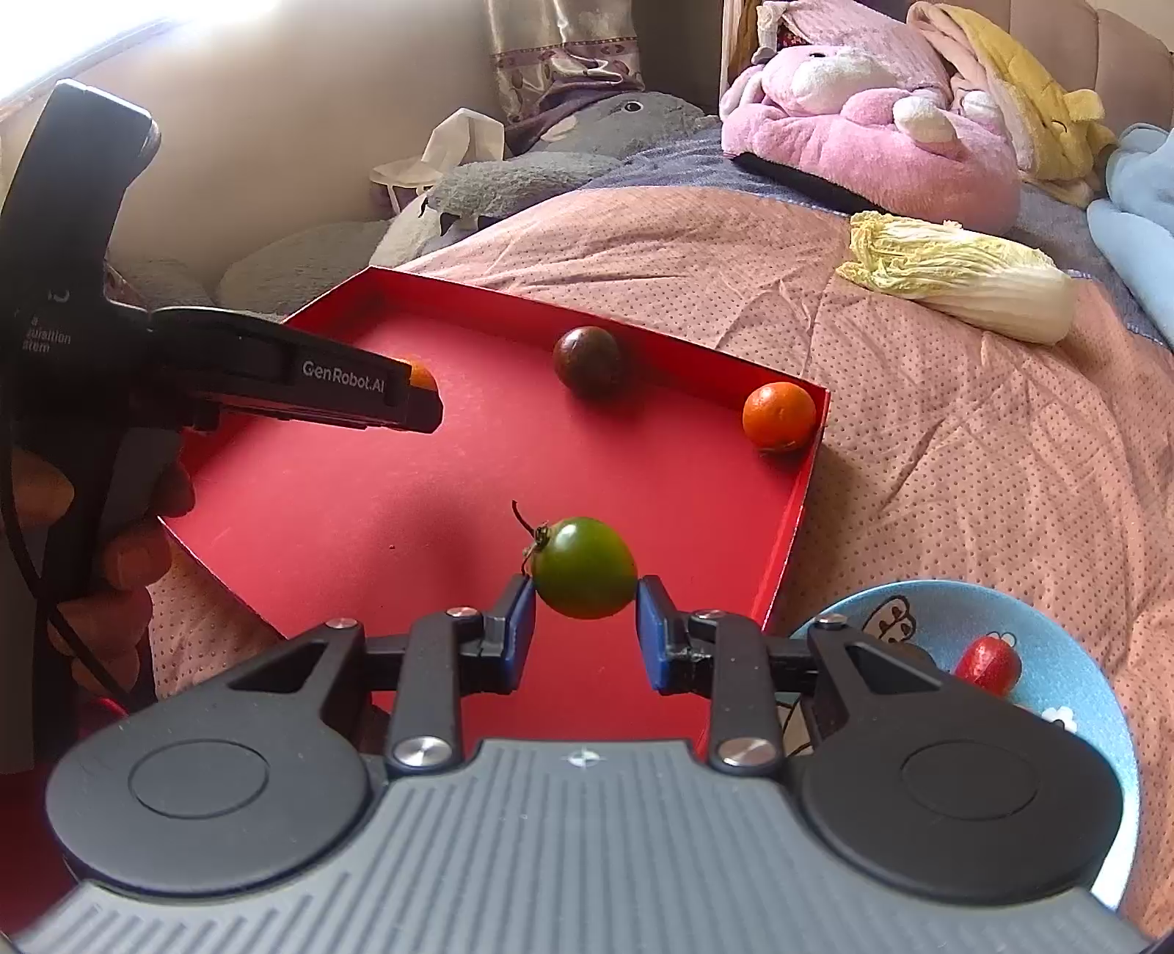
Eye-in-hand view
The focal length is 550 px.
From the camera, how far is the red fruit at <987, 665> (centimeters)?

16.6 centimeters

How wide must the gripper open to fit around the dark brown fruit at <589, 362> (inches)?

1.5 inches

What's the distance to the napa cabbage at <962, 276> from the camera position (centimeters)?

33.4 centimeters

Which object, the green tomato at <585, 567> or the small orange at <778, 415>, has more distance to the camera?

the small orange

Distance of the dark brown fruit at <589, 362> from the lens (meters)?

0.298 meters

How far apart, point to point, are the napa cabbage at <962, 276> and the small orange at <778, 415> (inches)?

9.5 inches

